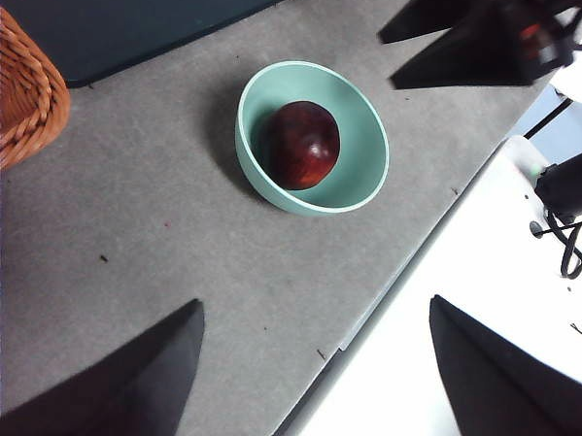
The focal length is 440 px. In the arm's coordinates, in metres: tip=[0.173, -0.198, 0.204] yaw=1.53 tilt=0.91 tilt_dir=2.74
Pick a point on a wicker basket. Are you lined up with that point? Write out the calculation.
Wicker basket: at (33, 90)
Going straight down, the gripper lands at: (197, 376)
Offset right in the image ≈ -0.114 m
Offset up in the image ≈ 0.128 m
Image right, in the arm's axes = (cos(yaw), sin(yaw)) = (cos(1.53), sin(1.53)) = (0.041, 0.999)
Image up, in the arm's axes = (-sin(yaw), cos(yaw)) = (-0.999, 0.041)
Move = offset right × image right + offset up × image up = -0.114 × (0.041, 0.999) + 0.128 × (-0.999, 0.041) = (-0.133, -0.109) m
New position = tip + move = (0.173, -0.198) + (-0.133, -0.109) = (0.040, -0.307) m
Length of the move = √((-0.133)² + (-0.109)²) = 0.172 m
Lined up (within 0.02 m)? 0.172 ≥ 0.02, so no
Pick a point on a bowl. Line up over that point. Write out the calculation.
Bowl: at (355, 181)
Going straight down, the gripper lands at: (197, 376)
Offset right in the image ≈ 0.098 m
Offset up in the image ≈ 0.145 m
Image right, in the arm's axes = (cos(yaw), sin(yaw)) = (cos(1.53), sin(1.53)) = (0.041, 0.999)
Image up, in the arm's axes = (-sin(yaw), cos(yaw)) = (-0.999, 0.041)
Move = offset right × image right + offset up × image up = 0.098 × (0.041, 0.999) + 0.145 × (-0.999, 0.041) = (-0.141, 0.104) m
New position = tip + move = (0.173, -0.198) + (-0.141, 0.104) = (0.032, -0.094) m
Length of the move = √((-0.141)² + 0.104²) = 0.175 m
Lined up before the move (within 0.02 m)? 0.175 ≥ 0.02, so no
